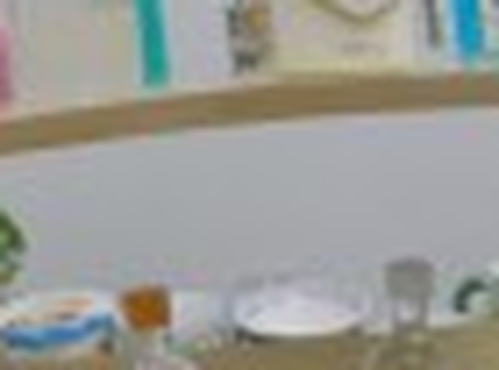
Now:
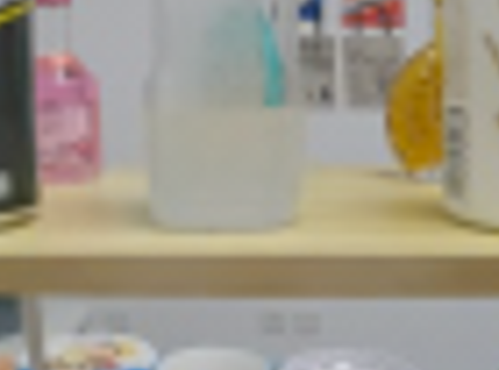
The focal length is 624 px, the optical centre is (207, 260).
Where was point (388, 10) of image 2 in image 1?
out of view
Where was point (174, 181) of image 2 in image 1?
[35, 73]
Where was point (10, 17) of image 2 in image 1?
out of view
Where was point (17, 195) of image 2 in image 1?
out of view
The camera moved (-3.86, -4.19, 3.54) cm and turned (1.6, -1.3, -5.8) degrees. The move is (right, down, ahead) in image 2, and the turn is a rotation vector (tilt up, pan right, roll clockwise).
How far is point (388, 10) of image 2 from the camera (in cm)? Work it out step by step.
Same point in image 1: out of view, so can't triangulate
Depth ≈ 180.7 cm
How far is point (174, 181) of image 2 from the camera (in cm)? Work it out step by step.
Same point in image 1: (35, 73)
Lens distortion: too large to triangulate
Depth ≈ 16.7 cm
